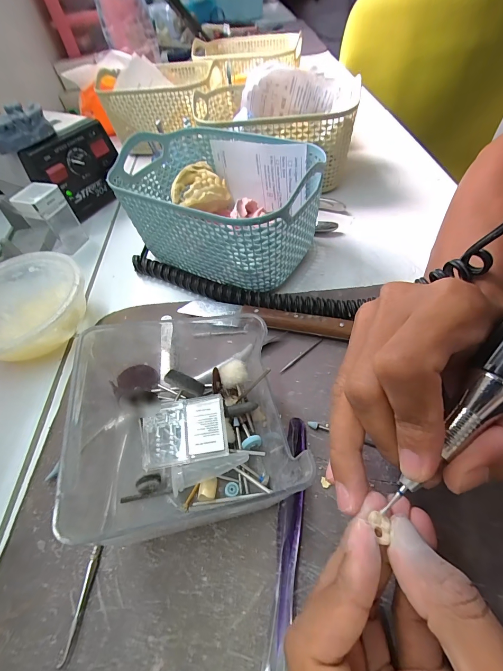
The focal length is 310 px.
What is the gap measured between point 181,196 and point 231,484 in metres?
0.24

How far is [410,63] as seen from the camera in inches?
25.67

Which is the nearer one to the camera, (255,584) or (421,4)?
(255,584)

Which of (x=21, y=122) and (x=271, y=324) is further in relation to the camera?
(x=21, y=122)

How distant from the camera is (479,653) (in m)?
0.09

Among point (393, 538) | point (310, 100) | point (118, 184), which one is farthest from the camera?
point (310, 100)

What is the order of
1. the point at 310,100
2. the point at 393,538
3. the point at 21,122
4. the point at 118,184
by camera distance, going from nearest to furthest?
the point at 393,538 < the point at 118,184 < the point at 21,122 < the point at 310,100

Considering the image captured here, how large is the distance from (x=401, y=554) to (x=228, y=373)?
0.12 m

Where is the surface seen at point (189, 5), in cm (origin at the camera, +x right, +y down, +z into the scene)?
(-20.5, -110.9, 103.3)

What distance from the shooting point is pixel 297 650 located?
96mm

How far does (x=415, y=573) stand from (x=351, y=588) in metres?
0.02

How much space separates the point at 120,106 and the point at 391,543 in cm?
53.5

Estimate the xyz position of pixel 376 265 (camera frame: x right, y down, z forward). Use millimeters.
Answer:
(116, -64, 279)

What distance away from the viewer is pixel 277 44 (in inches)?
20.21

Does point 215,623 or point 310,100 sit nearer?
point 215,623

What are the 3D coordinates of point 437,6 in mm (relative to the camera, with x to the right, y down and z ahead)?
(343, -606, 557)

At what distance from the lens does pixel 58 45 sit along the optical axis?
603 millimetres

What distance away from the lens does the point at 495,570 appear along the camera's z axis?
0.466 feet

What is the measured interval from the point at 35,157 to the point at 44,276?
0.15m

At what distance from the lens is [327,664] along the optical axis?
0.09 meters

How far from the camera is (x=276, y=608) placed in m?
0.14

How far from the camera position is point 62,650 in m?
0.14

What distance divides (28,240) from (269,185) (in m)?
0.28
